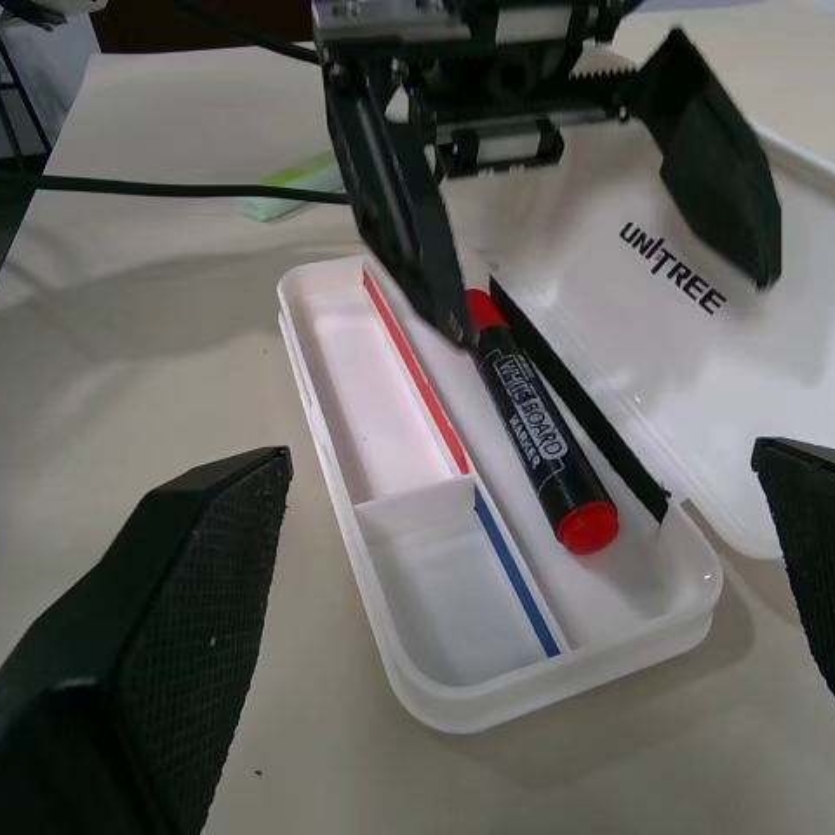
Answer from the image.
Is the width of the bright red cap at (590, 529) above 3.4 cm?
No.
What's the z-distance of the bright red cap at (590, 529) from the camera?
About 16.3 cm.
